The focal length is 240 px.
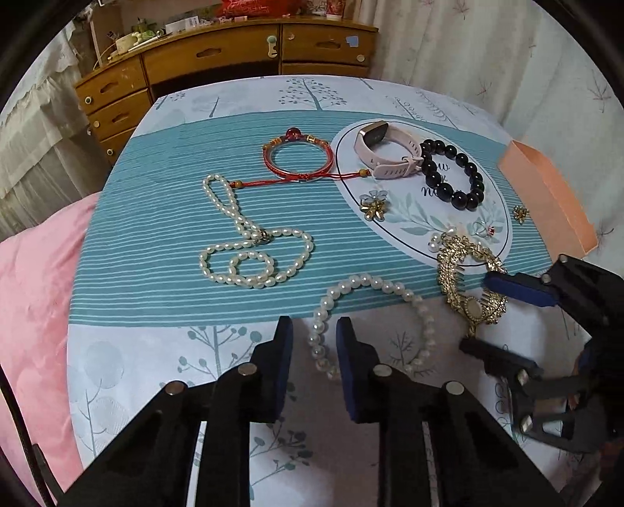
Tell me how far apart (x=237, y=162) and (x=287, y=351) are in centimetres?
16.1

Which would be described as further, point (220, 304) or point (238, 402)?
point (220, 304)

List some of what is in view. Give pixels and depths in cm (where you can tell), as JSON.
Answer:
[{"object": "pearl bracelet", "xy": [371, 324]}, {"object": "tablecloth", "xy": [156, 351], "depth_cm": 11.4}]

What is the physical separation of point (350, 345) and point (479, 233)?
0.540 ft

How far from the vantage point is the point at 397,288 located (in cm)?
13.8

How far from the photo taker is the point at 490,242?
168 millimetres

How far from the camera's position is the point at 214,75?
1.963ft

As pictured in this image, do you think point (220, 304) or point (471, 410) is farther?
point (220, 304)

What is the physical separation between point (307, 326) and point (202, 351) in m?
0.061

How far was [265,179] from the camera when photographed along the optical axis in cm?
17.6

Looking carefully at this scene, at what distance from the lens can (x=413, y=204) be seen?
0.176 m

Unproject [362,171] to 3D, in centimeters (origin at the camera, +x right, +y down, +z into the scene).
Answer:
(4.2, -7.6, 18.2)

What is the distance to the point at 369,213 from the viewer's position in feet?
0.539

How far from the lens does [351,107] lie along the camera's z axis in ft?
0.803

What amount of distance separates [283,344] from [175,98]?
0.379 m

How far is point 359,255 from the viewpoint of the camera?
0.151m

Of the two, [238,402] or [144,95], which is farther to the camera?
[144,95]

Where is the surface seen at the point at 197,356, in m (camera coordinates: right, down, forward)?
(-0.063, 0.051, 0.116)
